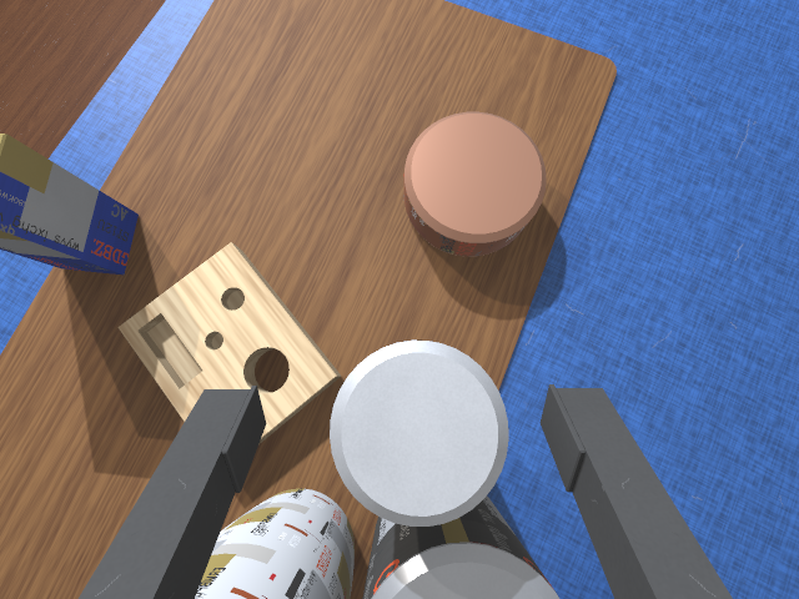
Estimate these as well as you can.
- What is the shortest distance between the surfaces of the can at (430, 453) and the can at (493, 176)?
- about 2.8 inches
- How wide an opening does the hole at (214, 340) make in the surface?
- about 0.4 inches
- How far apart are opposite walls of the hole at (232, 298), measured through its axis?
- about 0.6 inches
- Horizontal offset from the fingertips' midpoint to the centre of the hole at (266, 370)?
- about 3.1 inches
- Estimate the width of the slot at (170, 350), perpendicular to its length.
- about 0.6 inches
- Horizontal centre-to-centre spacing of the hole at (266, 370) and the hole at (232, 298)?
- about 1.9 inches
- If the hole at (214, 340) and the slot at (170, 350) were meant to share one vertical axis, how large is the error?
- about 1.0 inches
